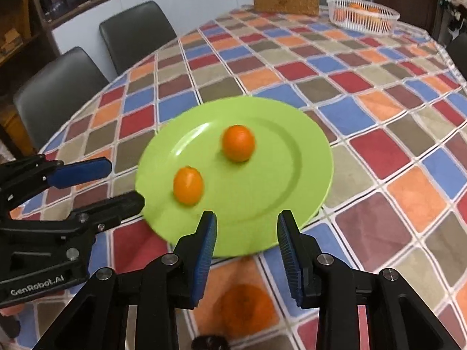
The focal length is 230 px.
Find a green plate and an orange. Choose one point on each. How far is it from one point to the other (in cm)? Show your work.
Green plate: pixel (289, 170), depth: about 23.8 cm
Orange: pixel (238, 142), depth: about 23.0 cm
Difference across the image: about 6.1 cm
Depth difference = 23.8 - 23.0 = 0.8 cm
Distance = sqrt(difference across the image^2 + depth difference^2) = sqrt(6.1^2 + 0.8^2) = 6.2 cm
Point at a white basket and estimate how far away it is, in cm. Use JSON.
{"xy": [378, 20], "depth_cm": 52.3}
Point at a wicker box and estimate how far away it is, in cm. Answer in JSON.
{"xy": [279, 1], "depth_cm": 70.5}
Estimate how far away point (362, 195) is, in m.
0.213
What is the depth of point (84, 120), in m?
0.387
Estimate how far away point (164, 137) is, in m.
0.280
